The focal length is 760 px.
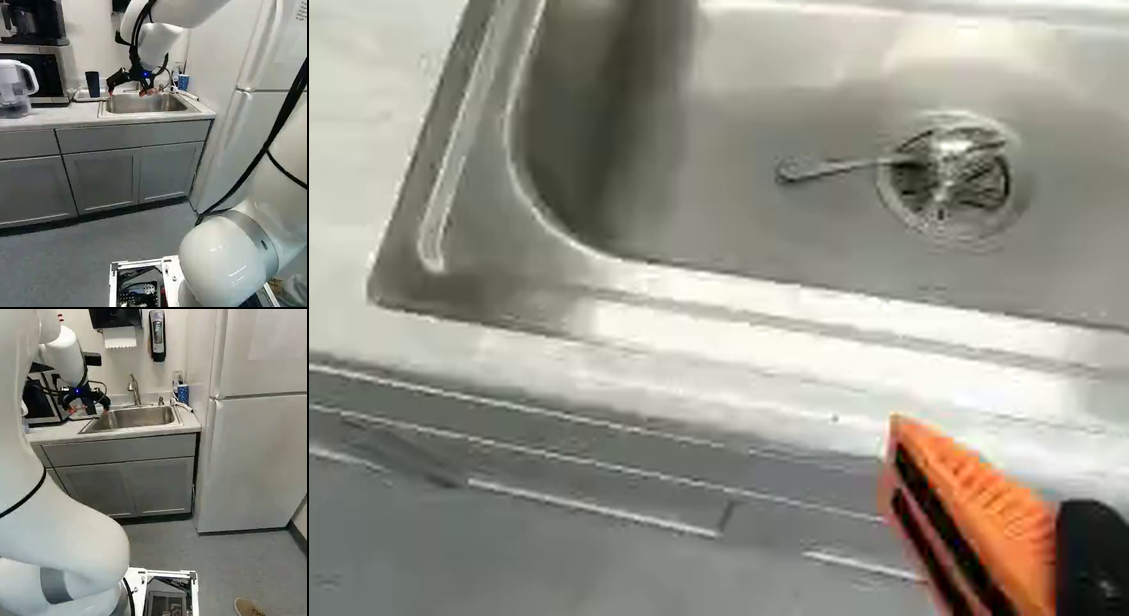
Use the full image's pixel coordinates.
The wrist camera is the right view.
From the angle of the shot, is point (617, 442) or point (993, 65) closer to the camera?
point (617, 442)

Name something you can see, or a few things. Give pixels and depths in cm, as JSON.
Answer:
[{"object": "sink", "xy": [897, 342], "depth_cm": 35.0}, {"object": "round strainer drain", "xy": [955, 173], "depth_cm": 62.4}, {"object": "small metal utensil", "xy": [830, 168], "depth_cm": 62.0}]

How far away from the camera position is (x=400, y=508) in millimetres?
1111

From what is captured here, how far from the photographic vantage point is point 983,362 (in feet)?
1.14

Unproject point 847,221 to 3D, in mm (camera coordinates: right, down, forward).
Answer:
(93, -66, 607)

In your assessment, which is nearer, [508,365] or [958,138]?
[508,365]

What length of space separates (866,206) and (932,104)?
0.350 feet

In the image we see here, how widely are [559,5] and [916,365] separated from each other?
0.909 ft

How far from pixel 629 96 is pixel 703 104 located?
67 millimetres

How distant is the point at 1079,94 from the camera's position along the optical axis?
25.27 inches

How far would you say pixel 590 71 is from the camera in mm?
500

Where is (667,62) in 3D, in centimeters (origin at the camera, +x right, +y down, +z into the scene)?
(-4.3, -20.3, 62.5)

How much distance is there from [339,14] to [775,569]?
940mm

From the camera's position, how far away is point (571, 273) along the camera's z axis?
0.36 meters

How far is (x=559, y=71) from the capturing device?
17.49 inches

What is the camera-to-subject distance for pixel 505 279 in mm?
356

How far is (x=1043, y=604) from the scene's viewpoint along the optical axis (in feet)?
0.44

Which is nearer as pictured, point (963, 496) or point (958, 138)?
point (963, 496)
